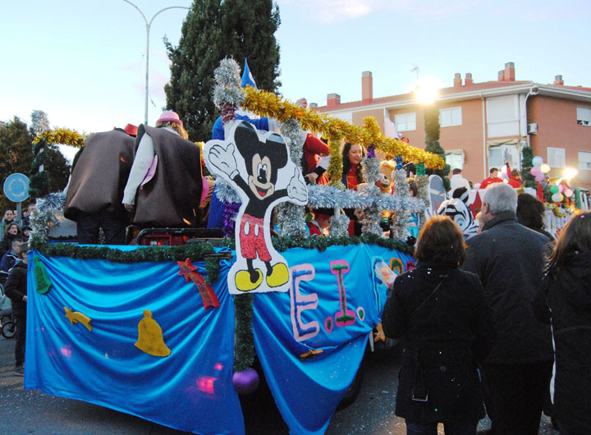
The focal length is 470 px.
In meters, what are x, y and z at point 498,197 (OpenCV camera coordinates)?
(1.41, -0.14, 3.24)

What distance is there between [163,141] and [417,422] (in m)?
3.26

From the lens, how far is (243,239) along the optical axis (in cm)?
326

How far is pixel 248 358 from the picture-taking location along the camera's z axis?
322 centimetres

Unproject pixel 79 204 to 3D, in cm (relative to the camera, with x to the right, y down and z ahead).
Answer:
(-204, -12, 440)

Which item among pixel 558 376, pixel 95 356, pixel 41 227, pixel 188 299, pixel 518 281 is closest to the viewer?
pixel 558 376

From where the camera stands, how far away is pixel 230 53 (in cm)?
1410

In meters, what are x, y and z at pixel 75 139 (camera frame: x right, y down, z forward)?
(-2.50, -0.88, 5.29)

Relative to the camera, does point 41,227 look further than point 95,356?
Yes

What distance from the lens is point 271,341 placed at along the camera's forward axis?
3.39m

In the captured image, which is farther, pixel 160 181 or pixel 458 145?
pixel 458 145

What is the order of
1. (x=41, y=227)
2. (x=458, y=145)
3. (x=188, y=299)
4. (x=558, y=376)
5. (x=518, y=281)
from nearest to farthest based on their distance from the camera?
1. (x=558, y=376)
2. (x=518, y=281)
3. (x=188, y=299)
4. (x=41, y=227)
5. (x=458, y=145)

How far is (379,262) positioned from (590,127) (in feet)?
105

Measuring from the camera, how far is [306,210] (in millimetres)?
4750

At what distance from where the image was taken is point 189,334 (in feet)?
11.5

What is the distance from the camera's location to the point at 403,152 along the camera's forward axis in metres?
5.61

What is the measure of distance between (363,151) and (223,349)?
285 centimetres

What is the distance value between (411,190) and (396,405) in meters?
4.54

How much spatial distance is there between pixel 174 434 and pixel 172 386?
1.98 feet

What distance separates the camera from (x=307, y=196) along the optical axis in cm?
384

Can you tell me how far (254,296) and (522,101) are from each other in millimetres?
28937

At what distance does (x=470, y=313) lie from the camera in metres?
2.44

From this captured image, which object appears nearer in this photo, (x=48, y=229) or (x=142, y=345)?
(x=142, y=345)
